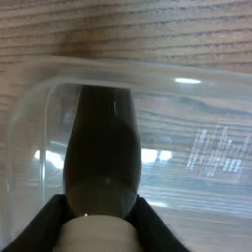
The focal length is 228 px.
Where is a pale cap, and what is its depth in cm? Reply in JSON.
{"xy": [97, 237], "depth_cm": 6.4}
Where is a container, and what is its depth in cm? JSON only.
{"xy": [0, 140], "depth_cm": 18.3}
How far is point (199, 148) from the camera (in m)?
0.170
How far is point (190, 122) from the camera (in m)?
0.163
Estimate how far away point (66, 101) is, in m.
0.163
